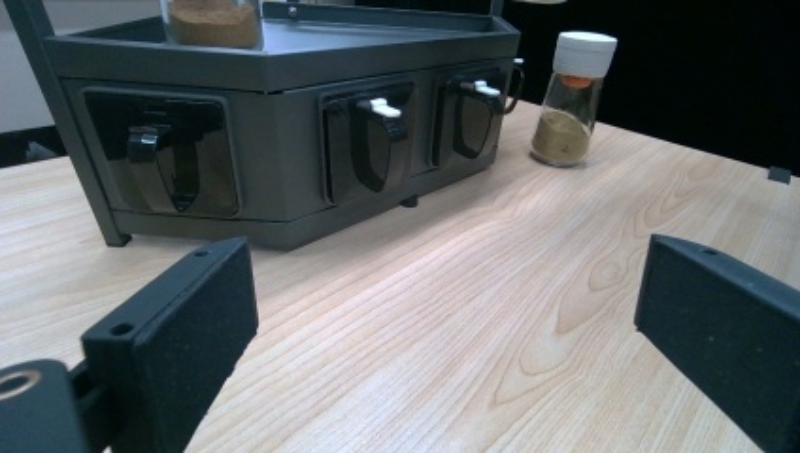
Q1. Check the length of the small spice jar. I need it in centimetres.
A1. 16.2

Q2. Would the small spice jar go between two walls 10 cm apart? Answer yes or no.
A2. Yes

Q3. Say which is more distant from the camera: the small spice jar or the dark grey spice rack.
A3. small spice jar

